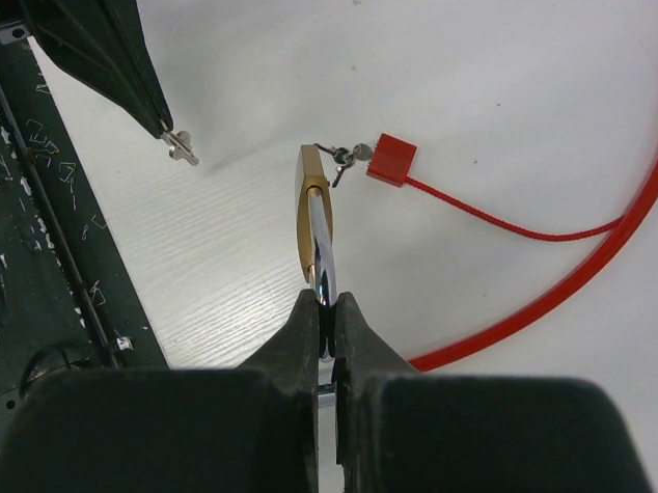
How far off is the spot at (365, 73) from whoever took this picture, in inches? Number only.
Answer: 13.6
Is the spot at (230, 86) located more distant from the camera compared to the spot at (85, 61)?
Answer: yes
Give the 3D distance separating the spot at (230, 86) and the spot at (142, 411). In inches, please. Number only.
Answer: 13.6
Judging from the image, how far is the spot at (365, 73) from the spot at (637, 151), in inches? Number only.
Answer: 9.5
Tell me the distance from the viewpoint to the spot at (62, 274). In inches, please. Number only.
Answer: 12.4
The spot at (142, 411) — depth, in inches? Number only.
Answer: 1.3
